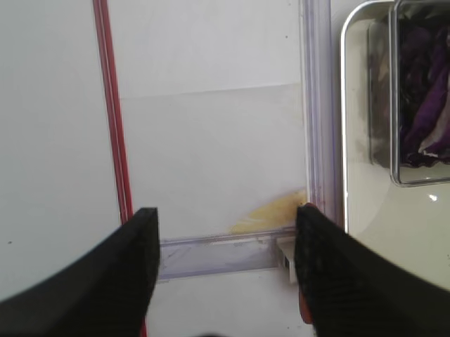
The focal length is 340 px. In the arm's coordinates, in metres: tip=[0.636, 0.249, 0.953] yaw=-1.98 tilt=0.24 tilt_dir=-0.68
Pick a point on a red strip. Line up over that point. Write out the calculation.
Red strip: pixel (113, 126)
Where the gripper would land: (211, 155)
Error right in the picture ≈ -0.081 m
Error up in the picture ≈ 0.026 m
Picture right, in the arm's axes = (cos(yaw), sin(yaw)) = (cos(-1.98), sin(-1.98)) = (-0.398, -0.917)
Picture up, in the arm's axes = (-sin(yaw), cos(yaw)) = (0.917, -0.398)
Move = error right · picture right + error up · picture up = -0.081 · (-0.398, -0.917) + 0.026 · (0.917, -0.398) = (0.056, 0.064) m
Target = tip + move = (0.636, 0.249) + (0.056, 0.064) = (0.692, 0.313) m
Distance to move = √(0.056² + 0.064²) = 0.085 m
Lined up already (within 0.02 m)? 0.085 ≥ 0.02, so no
